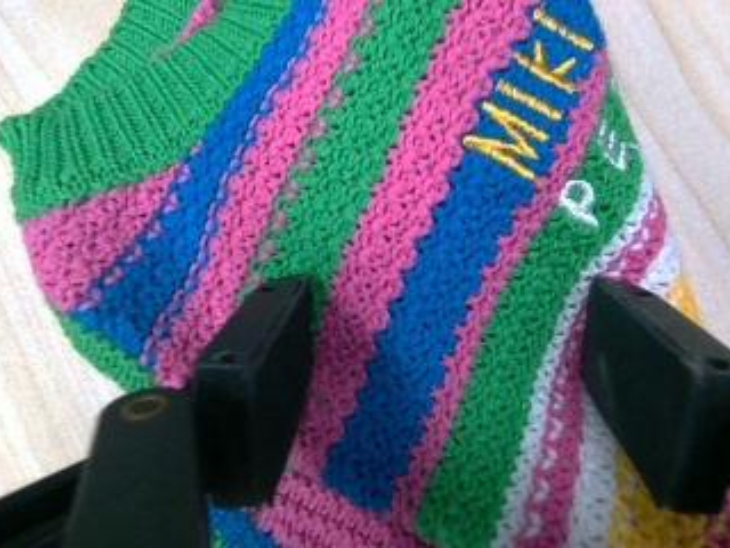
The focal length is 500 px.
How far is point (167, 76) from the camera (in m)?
0.098
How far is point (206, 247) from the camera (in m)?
0.091
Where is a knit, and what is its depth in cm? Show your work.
Position in the image: (377, 144)
Edge pixels: (35, 272), (678, 272)
Size in the image = 678 - 35 = 643 px
Physical size ~ 11.8 cm
Depth = focal length * physical size / size in the image = 500 * 11.8 / 643 = 9.2 cm
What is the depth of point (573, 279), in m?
0.089
